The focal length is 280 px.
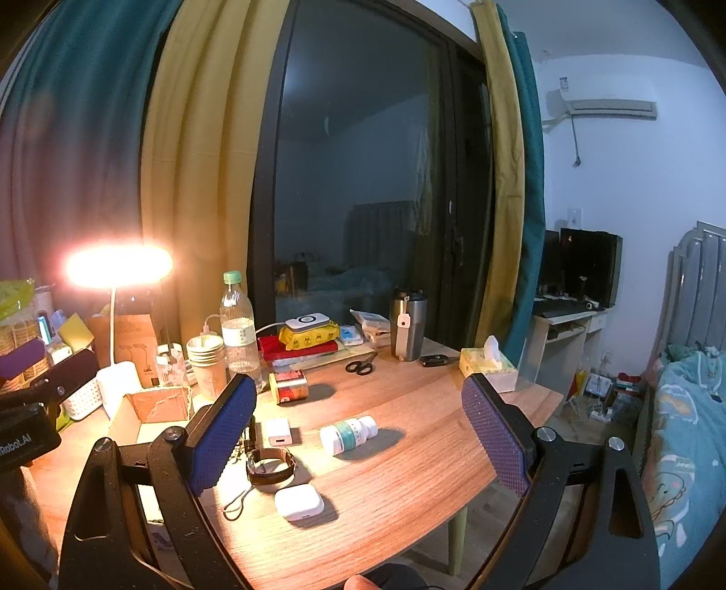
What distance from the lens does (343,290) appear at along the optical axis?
93.6cm

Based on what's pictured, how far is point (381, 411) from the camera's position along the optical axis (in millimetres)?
461

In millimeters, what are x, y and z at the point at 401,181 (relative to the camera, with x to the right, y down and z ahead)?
(169, -457, 1045)

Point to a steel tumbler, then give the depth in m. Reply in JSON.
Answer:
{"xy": [406, 326], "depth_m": 0.606}

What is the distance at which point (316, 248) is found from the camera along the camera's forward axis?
83.6 centimetres

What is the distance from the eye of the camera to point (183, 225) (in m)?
0.508

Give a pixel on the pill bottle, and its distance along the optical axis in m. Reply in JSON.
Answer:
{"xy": [348, 435], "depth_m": 0.351}

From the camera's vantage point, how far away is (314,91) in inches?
27.78

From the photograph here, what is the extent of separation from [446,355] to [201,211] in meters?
0.672

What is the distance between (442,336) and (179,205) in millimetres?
1197

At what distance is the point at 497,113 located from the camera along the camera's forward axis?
0.943 meters

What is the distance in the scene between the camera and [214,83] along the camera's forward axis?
43.4 cm

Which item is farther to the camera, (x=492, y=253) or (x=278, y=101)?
(x=492, y=253)

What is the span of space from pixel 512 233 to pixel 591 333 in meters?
1.042

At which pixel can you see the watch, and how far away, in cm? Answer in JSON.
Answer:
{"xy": [270, 465], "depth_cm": 32.1}

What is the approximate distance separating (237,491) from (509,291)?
1.142 meters

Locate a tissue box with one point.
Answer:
[488,371]

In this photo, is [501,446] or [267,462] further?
[267,462]

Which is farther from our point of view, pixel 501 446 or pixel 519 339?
pixel 519 339

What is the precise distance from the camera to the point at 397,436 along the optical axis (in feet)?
1.298

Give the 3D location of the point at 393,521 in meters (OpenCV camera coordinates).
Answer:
(0.039, 0.260, 0.242)

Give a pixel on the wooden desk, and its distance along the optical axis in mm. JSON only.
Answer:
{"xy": [408, 480], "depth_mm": 306}
